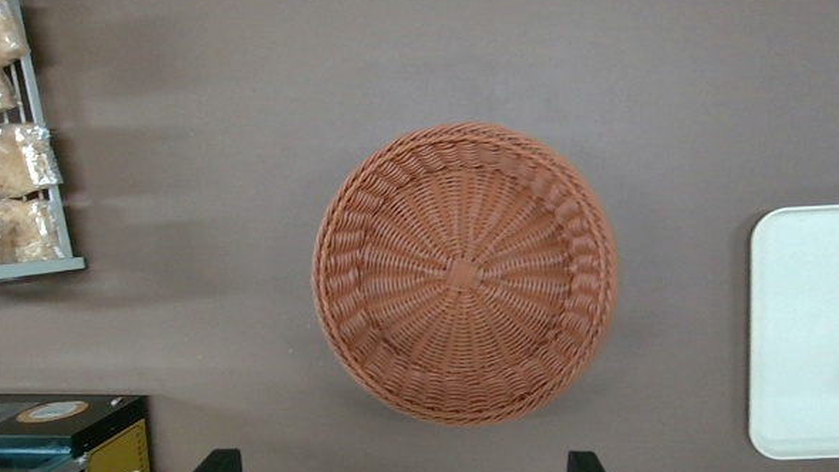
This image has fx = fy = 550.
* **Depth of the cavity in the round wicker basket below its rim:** 4.6 centimeters
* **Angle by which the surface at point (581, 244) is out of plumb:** 33 degrees
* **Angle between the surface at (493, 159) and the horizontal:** 56 degrees
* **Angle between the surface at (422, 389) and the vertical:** 44 degrees
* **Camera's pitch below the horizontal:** 83 degrees
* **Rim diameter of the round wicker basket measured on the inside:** 27.7 centimeters
